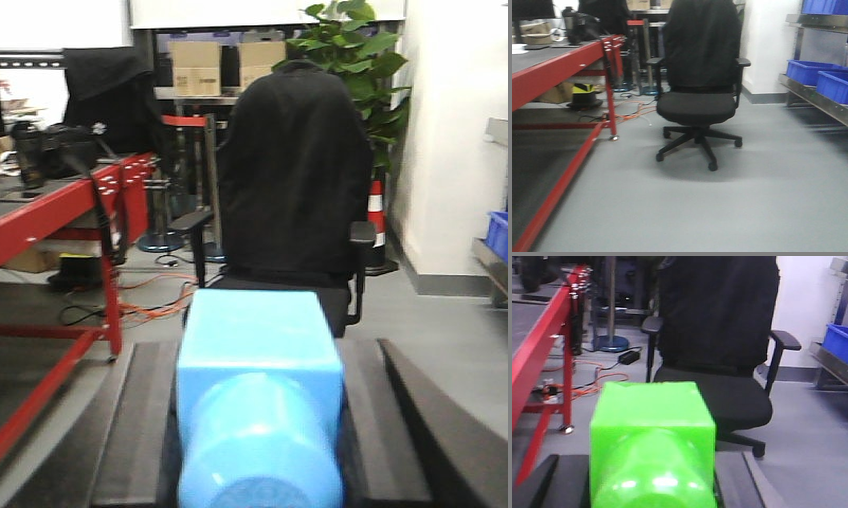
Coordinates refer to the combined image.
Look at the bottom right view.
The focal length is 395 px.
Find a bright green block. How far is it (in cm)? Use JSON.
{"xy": [652, 473], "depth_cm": 8.2}
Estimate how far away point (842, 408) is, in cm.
246.8
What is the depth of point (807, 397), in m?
2.560
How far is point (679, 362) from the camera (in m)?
1.919
